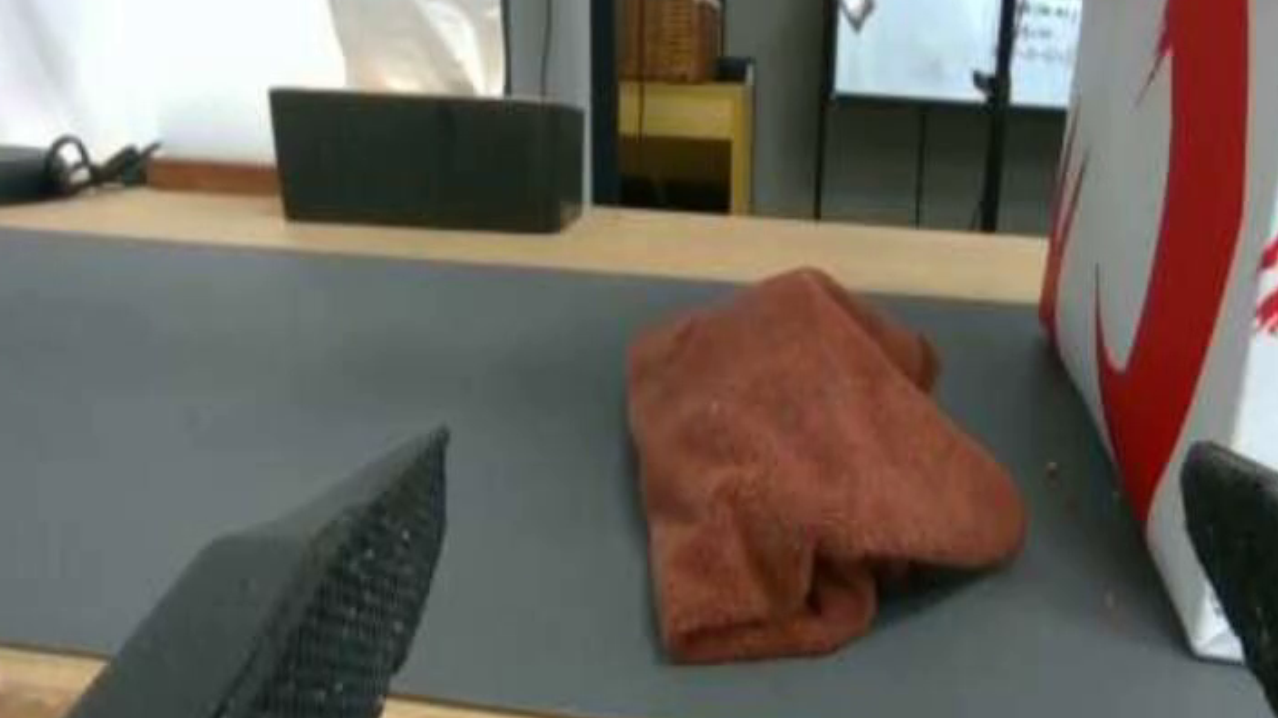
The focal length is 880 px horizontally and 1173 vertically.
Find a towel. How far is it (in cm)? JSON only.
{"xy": [803, 466], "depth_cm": 22.8}
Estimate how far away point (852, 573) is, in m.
0.23
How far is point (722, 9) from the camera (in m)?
2.44
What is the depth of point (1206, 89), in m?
0.24
